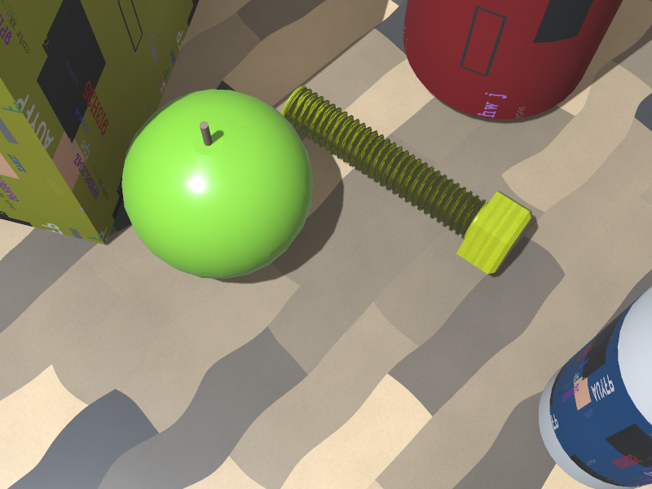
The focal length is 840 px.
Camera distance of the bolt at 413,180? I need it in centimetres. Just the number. 28.8
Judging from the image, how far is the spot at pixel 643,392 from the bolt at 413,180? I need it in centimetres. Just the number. 11.9
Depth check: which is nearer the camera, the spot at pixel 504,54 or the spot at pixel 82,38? spot at pixel 82,38
